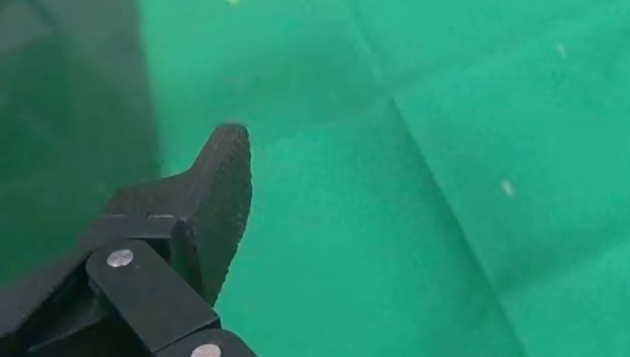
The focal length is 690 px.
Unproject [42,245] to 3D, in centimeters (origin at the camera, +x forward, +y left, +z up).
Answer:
(157.9, 56.0, -13.3)

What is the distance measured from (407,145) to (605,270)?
0.240 metres

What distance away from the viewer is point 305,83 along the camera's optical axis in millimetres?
809

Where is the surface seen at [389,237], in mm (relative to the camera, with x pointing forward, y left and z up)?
(655, -72, -54)

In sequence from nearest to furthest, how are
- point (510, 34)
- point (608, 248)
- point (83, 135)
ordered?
1. point (608, 248)
2. point (510, 34)
3. point (83, 135)

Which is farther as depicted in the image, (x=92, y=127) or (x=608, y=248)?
(x=92, y=127)

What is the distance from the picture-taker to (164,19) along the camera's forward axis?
0.974m

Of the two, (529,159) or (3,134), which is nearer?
(529,159)

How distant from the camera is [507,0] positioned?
0.762 meters

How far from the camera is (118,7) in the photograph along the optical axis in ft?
6.499

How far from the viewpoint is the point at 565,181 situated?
0.607m

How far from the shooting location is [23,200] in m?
1.681

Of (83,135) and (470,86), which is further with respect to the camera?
(83,135)

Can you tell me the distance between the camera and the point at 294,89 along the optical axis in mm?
811

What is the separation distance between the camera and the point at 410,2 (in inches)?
32.22

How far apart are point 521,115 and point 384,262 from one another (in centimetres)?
20.0

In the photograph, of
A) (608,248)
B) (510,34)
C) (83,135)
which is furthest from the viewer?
(83,135)

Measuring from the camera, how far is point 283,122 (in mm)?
788

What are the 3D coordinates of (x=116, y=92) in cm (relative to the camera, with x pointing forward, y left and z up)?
(177.2, 47.3, 21.4)

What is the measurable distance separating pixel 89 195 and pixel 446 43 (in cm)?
107.4

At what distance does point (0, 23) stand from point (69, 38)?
298 mm

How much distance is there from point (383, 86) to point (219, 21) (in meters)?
0.282

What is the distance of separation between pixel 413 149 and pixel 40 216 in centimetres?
115.8
